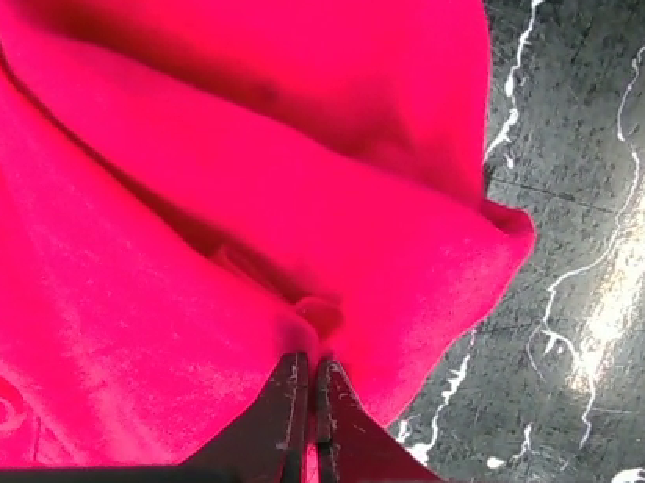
Given the spot at pixel 32,450 and the spot at pixel 376,22, the farther one from the lens is the spot at pixel 32,450.
Taking depth into account, the spot at pixel 135,260 and the spot at pixel 152,160 are 2.8 cm apart.
The range from the camera to the spot at pixel 498,78 is 18.5 cm.
The distance separating the spot at pixel 32,450 and the spot at pixel 320,136 is roughly 15.9 cm.
The spot at pixel 152,160 is at a depth of 16.6 cm.
